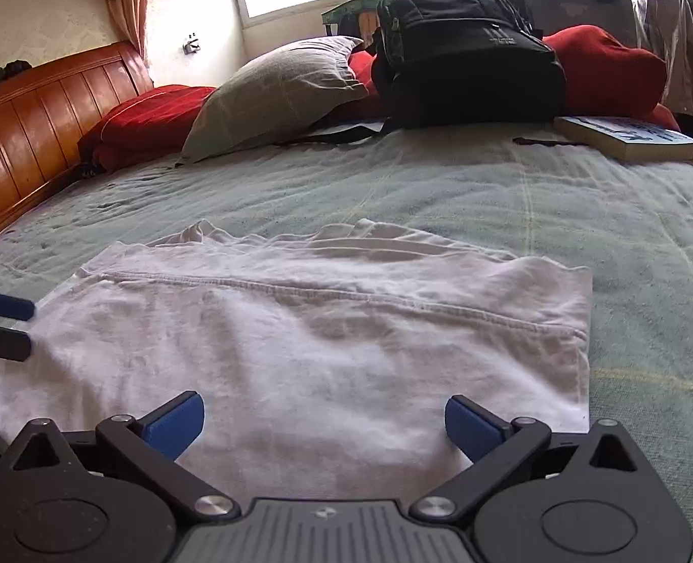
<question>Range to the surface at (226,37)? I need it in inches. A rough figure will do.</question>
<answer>89 inches.</answer>
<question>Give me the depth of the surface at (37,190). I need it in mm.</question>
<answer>1031 millimeters.</answer>
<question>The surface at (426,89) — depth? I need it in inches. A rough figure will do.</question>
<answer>22 inches.</answer>
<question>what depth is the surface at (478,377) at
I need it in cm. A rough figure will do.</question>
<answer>16 centimeters.</answer>
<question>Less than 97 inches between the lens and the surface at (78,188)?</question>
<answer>Yes.</answer>
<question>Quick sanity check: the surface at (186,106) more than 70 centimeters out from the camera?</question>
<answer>Yes.</answer>
